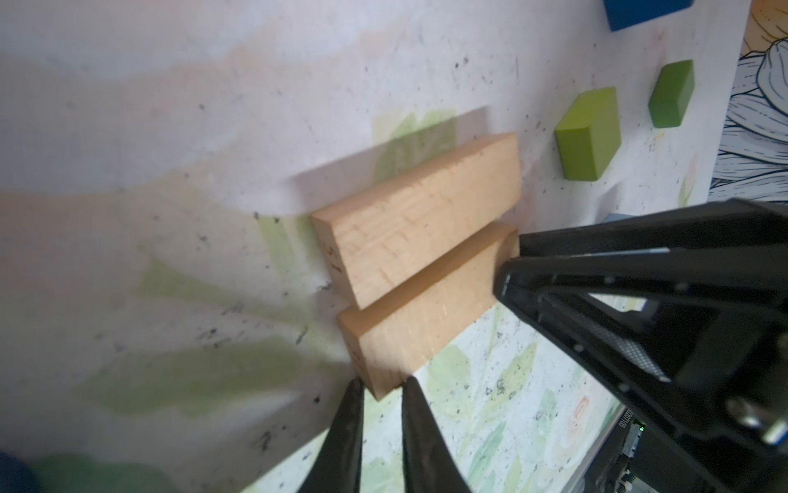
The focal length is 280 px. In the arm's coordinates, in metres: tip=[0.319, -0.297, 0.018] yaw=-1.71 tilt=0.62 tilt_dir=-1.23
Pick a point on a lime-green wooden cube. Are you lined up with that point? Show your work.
Lime-green wooden cube: at (589, 127)
Spot straight below the gripper: (370, 383)
Gap right in the picture ~ 0.105 m
Gap up in the picture ~ 0.089 m
Picture right, in the arm's axes = (cos(yaw), sin(yaw)) = (cos(-1.71), sin(-1.71)) = (-0.139, -0.990)
Picture up, in the arm's axes = (-sin(yaw), cos(yaw)) = (0.990, -0.139)
Move = gap right * picture right + gap up * picture up = 0.105 * (-0.139, -0.990) + 0.089 * (0.990, -0.139) = (0.074, -0.116) m
Goal = tip + move = (0.319, -0.297) + (0.074, -0.116) = (0.393, -0.413) m
Distance to move = sqrt(0.074**2 + (-0.116)**2) = 0.138 m
Lined up (within 0.02 m)? 0.138 >= 0.02, so no
